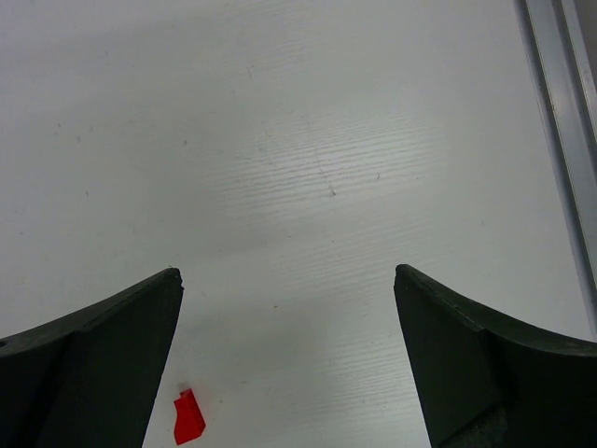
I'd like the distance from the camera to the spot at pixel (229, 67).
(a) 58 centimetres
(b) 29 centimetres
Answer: b
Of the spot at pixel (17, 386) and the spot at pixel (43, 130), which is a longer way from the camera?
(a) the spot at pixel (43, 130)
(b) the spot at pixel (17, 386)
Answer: a
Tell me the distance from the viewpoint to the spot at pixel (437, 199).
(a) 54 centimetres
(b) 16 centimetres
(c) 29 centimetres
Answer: c
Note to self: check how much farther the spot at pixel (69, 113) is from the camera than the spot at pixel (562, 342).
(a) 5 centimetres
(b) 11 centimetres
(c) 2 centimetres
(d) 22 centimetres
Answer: d
